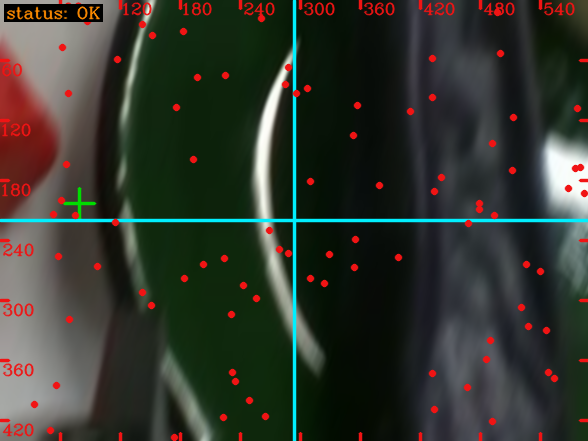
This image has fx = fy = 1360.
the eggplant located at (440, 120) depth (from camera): 0.261 meters
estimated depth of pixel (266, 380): 0.281 meters
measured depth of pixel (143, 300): 0.265 meters
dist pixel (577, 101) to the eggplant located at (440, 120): 0.061 meters
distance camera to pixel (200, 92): 0.290 meters
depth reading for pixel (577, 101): 0.310 meters
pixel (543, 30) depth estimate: 0.311 meters
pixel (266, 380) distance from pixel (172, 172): 0.046 meters
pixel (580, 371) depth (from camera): 0.297 meters
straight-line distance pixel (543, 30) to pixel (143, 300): 0.114 meters
